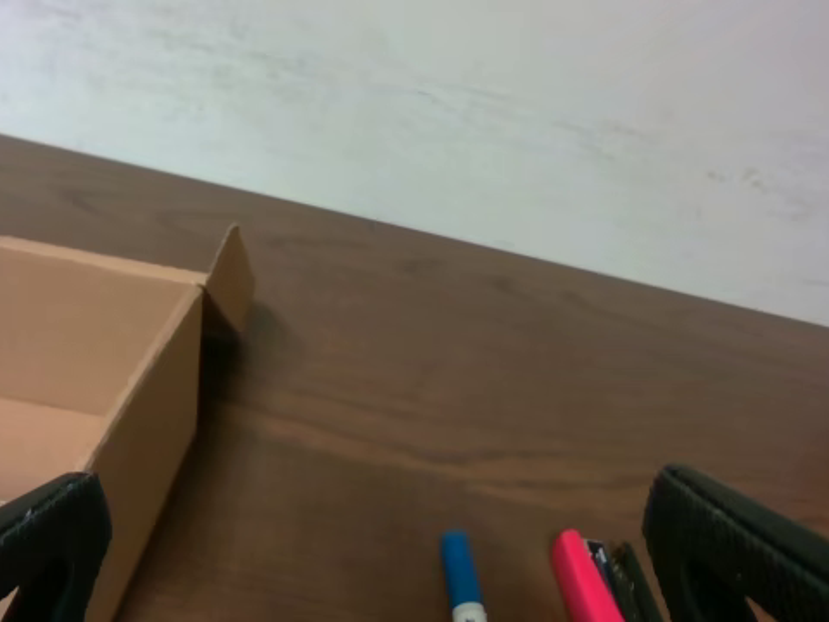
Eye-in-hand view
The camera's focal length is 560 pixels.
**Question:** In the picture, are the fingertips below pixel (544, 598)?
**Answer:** no

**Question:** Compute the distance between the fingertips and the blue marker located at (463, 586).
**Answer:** 193 millimetres

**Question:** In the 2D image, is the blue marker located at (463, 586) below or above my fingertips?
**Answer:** below

